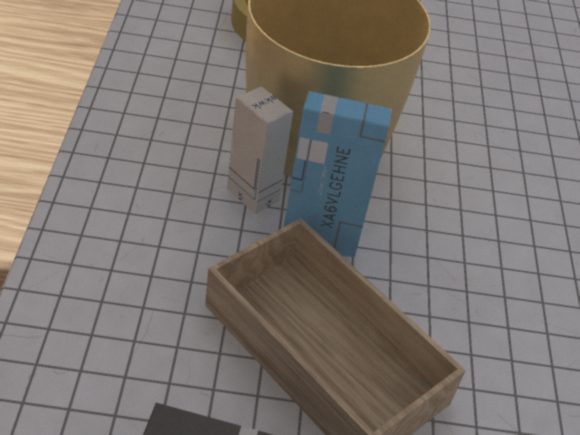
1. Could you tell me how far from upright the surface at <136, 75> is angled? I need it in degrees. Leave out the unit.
90
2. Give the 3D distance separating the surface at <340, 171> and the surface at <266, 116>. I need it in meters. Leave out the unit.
0.06
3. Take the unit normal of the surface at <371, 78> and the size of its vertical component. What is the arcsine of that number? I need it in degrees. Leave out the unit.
1
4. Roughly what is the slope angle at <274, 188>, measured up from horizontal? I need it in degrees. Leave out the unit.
90
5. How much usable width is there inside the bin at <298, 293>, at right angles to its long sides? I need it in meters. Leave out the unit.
0.07
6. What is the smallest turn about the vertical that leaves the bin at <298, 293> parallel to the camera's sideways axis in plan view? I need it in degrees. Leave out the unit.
49
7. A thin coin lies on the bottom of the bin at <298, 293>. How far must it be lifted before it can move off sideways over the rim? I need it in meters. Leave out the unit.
0.03
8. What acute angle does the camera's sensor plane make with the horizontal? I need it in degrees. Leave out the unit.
45
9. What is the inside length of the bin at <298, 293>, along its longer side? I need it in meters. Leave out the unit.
0.13
